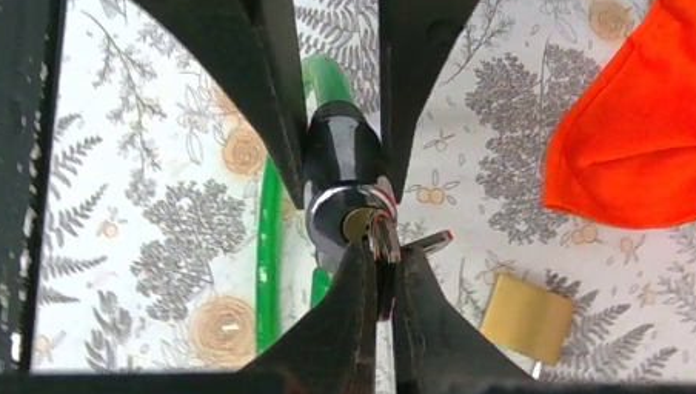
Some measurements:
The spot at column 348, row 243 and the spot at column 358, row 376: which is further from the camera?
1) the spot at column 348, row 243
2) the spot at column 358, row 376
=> 1
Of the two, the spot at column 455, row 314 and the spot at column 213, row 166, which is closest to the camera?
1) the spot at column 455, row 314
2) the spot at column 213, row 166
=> 1
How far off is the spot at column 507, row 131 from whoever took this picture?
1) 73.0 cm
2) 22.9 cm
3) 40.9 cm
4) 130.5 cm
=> 3
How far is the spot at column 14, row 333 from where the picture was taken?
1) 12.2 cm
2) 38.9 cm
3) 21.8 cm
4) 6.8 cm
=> 2
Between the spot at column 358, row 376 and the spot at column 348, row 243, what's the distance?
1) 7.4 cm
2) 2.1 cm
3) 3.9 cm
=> 1
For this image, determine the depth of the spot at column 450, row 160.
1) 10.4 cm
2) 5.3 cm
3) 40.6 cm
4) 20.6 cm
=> 3
